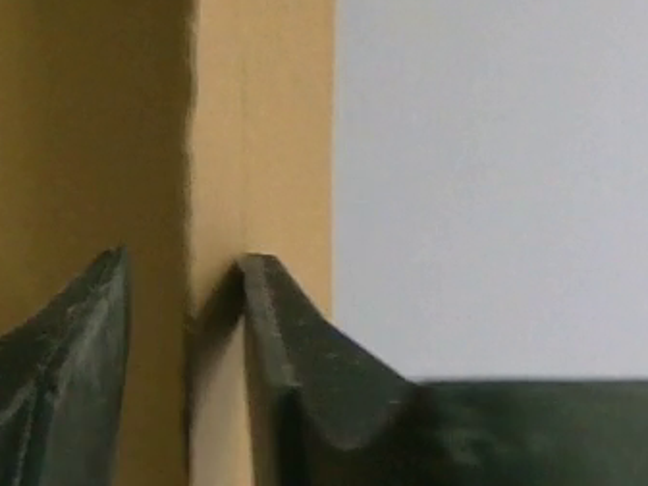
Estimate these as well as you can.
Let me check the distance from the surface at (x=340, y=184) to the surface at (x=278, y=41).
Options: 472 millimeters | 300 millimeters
472 millimeters
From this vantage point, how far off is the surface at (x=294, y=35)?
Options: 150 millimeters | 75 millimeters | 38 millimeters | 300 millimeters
150 millimeters
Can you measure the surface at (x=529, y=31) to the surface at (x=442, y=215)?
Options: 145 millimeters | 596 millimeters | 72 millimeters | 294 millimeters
145 millimeters
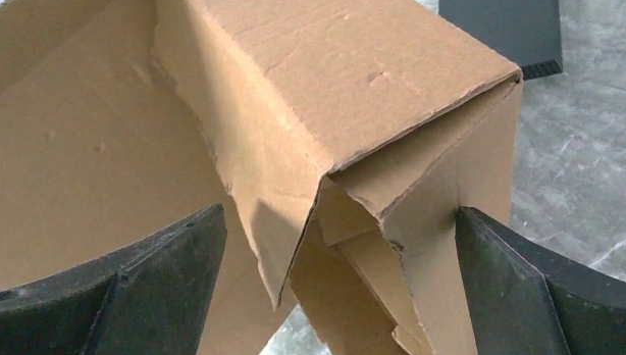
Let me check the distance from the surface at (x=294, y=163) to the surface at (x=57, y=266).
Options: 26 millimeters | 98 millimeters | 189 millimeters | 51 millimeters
189 millimeters
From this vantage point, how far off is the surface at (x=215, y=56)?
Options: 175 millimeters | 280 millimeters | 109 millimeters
175 millimeters
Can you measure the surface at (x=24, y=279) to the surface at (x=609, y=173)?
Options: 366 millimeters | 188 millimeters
366 millimeters
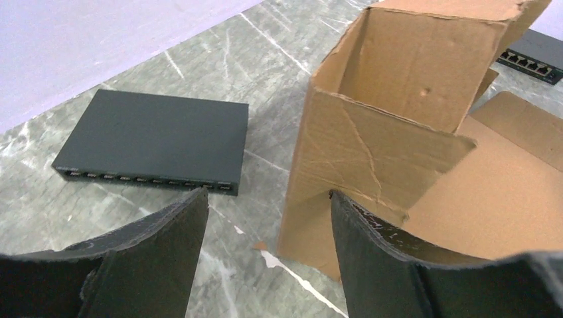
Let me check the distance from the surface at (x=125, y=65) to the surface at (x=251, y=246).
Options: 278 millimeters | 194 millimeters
278 millimeters
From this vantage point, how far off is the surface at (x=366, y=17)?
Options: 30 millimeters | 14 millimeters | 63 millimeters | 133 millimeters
133 millimeters
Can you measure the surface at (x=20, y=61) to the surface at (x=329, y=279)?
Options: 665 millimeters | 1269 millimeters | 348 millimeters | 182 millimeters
348 millimeters
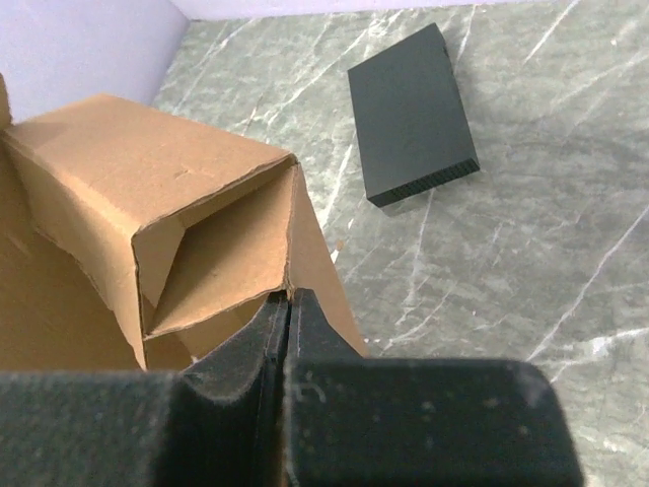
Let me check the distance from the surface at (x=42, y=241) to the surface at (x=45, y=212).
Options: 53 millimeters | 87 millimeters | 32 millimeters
32 millimeters
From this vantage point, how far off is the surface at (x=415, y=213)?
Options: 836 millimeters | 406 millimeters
406 millimeters
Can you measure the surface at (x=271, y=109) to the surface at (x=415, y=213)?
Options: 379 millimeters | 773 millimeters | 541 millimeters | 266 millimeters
266 millimeters
